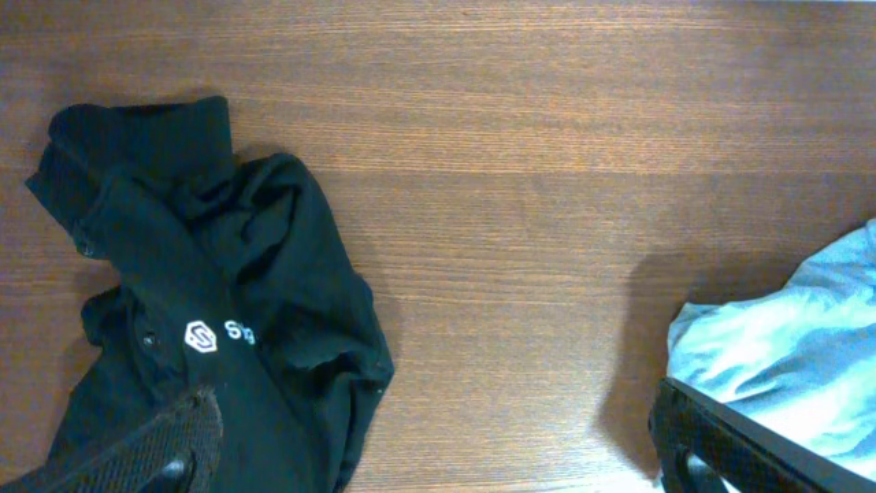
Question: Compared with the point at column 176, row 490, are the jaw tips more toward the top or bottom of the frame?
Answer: Top

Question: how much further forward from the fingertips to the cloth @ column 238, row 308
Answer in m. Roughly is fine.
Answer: Approx. 0.18 meters

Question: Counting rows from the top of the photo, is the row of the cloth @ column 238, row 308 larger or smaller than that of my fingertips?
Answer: Smaller

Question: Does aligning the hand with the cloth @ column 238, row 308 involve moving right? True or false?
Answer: False

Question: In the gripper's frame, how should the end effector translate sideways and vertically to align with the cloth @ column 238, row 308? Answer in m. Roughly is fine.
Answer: 0.13 meters left / 0.10 meters down

